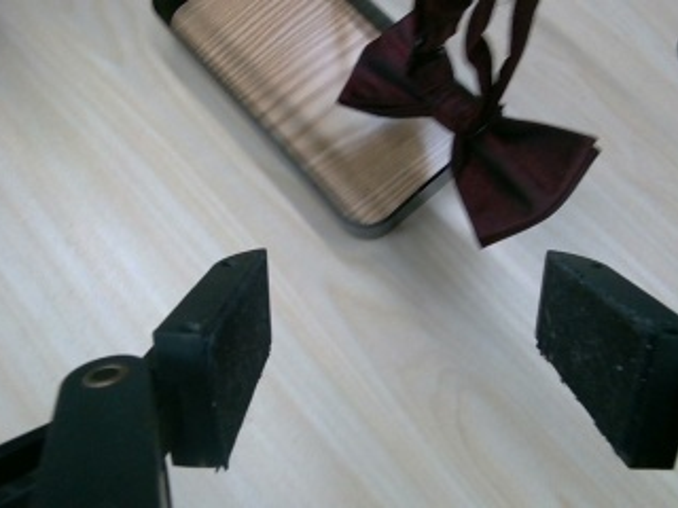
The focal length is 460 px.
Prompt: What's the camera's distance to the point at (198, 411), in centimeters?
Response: Approximately 7.1 cm.

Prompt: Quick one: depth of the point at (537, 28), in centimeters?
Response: 28.6 cm.

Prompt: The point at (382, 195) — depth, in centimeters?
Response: It's about 26.1 cm away.

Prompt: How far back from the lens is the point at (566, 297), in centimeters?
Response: Somewhere near 8.8 cm.

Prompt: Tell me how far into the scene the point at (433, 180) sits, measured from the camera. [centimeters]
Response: About 25.5 cm.

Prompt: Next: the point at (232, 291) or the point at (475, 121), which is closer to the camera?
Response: The point at (232, 291), by the look of it.

